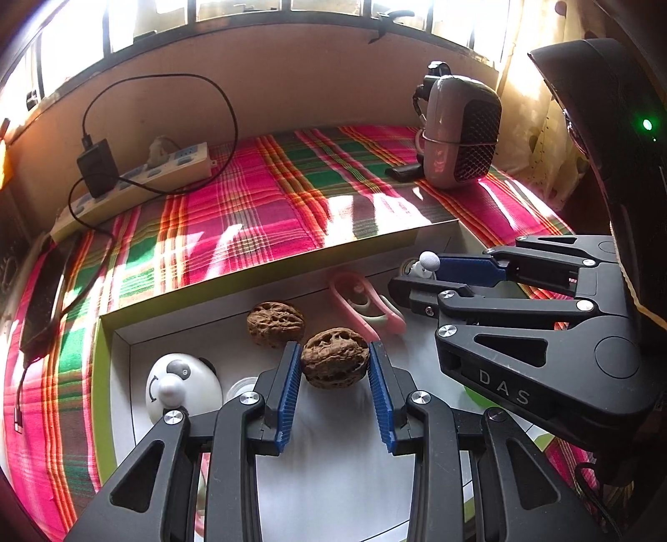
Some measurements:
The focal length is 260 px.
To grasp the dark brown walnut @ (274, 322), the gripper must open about 1.1in.
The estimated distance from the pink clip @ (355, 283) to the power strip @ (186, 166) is 9.5in.
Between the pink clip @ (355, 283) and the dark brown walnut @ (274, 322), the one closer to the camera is the dark brown walnut.
